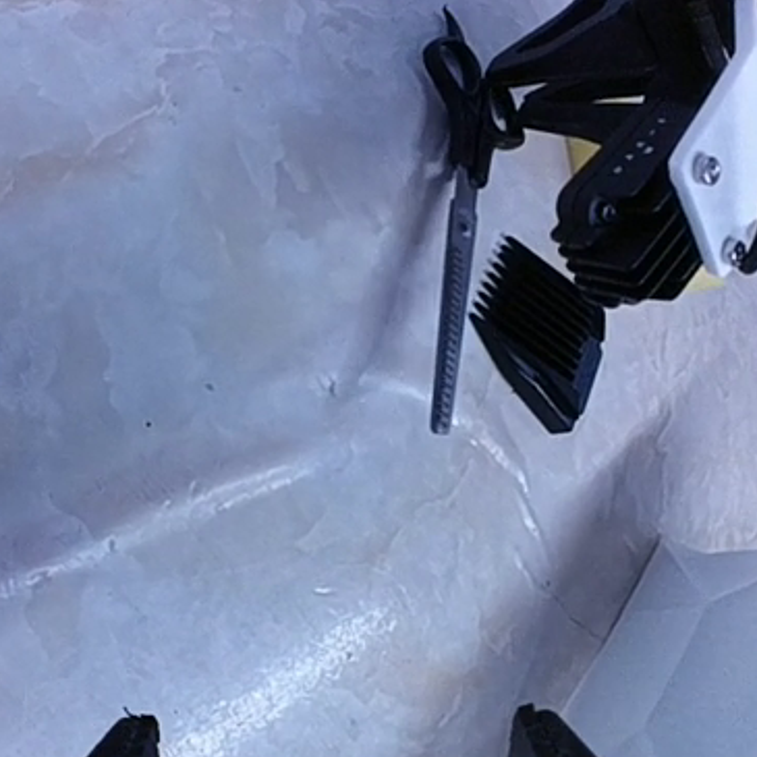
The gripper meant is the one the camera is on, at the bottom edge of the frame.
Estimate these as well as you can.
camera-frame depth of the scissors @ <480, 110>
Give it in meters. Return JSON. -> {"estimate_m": 0.247}
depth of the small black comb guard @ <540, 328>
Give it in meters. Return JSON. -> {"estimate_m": 0.245}
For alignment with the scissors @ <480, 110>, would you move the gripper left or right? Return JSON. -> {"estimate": "right"}
